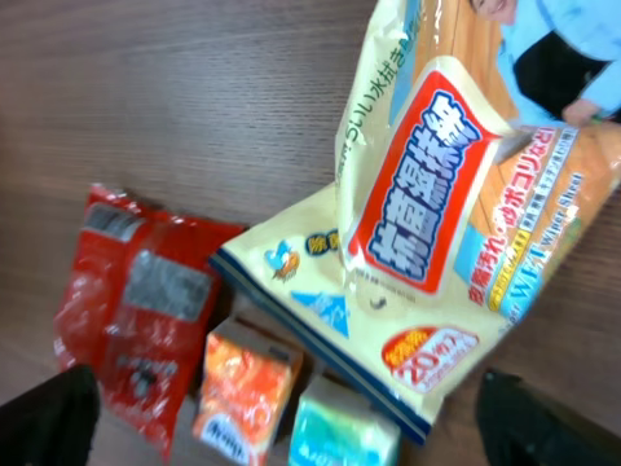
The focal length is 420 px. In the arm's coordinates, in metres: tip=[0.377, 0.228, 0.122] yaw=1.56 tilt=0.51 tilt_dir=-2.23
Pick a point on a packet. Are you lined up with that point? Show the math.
Packet: at (142, 289)
Going straight down, the gripper lands at: (366, 300)
Gap right in the image ≈ -0.131 m
Gap up in the image ≈ -0.016 m, after correcting for the viewing angle (in raw pixels, the point is above the landing spot)
Image right, in the arm's axes = (cos(yaw), sin(yaw)) = (cos(1.56), sin(1.56)) = (0.011, 1.000)
Image up, in the arm's axes = (-sin(yaw), cos(yaw)) = (-1.000, 0.011)
Move = gap right × image right + gap up × image up = -0.131 × (0.011, 1.000) + (-0.016) × (-1.000, 0.011) = (0.015, -0.131) m
New position = tip + move = (0.377, 0.228) + (0.015, -0.131) = (0.392, 0.097) m
Length of the move = √(0.015² + (-0.131)²) = 0.132 m
Lined up (within 0.02 m)? 0.132 ≥ 0.02, so no
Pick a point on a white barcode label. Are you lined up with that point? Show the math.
White barcode label: at (168, 289)
Going straight down, the gripper lands at: (366, 300)
Gap right in the image ≈ -0.119 m
Gap up in the image ≈ -0.016 m, after correcting for the viewing angle (in raw pixels, the point is above the landing spot)
Image right, in the arm's axes = (cos(yaw), sin(yaw)) = (cos(1.56), sin(1.56)) = (0.011, 1.000)
Image up, in the arm's axes = (-sin(yaw), cos(yaw)) = (-1.000, 0.011)
Move = gap right × image right + gap up × image up = -0.119 × (0.011, 1.000) + (-0.016) × (-1.000, 0.011) = (0.015, -0.119) m
New position = tip + move = (0.377, 0.228) + (0.015, -0.119) = (0.392, 0.109) m
Length of the move = √(0.015² + (-0.119)²) = 0.120 m
Lined up (within 0.02 m)? 0.120 ≥ 0.02, so no
